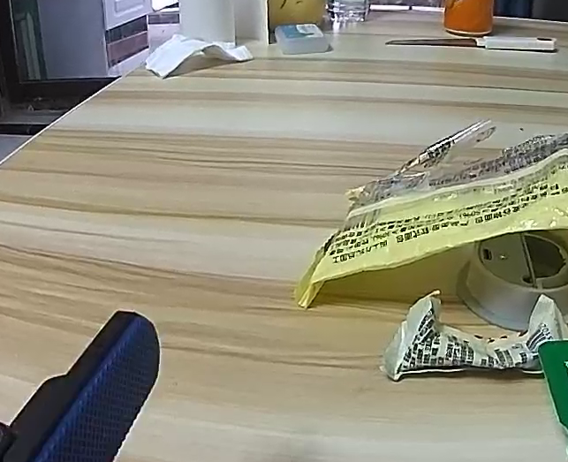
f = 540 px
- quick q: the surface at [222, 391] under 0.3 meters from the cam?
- yes
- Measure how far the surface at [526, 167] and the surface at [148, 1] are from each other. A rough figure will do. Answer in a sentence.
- The straight-line distance between the surface at [526, 167] and the surface at [148, 1] is 2.44 meters.
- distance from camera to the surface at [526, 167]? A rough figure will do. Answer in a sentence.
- Along the camera's viewing axis, the surface at [526, 167] is 0.19 meters out.
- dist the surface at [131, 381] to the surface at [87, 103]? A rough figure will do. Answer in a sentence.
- Measured in 3D, the distance from the surface at [131, 381] to the surface at [87, 103] is 0.40 meters.
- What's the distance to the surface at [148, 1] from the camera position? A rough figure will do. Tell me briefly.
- The surface at [148, 1] is at a depth of 2.29 meters.
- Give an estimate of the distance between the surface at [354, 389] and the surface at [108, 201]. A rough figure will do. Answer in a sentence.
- A straight line from the surface at [354, 389] to the surface at [108, 201] would be 0.19 meters long.
